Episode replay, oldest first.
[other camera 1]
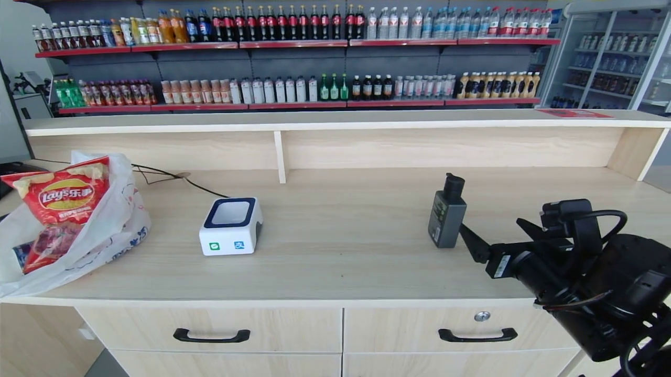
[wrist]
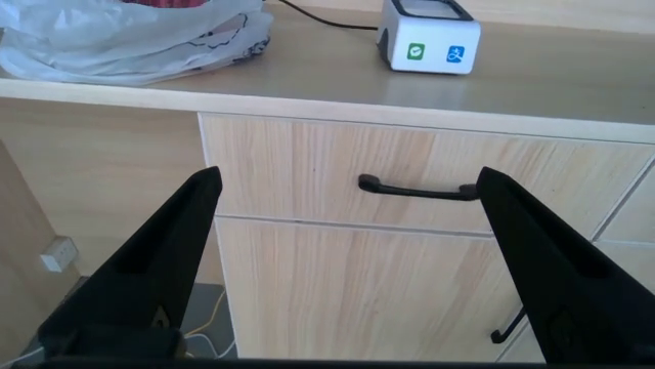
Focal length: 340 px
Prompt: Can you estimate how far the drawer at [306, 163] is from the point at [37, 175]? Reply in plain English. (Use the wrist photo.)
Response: About 38.6 inches apart.

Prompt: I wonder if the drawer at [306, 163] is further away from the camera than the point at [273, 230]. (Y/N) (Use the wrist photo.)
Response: N

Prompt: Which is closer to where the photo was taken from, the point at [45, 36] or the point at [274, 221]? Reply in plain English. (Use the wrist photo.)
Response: That's the point at [45, 36].

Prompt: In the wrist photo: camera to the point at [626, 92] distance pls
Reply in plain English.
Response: Approximately 14.6 inches.

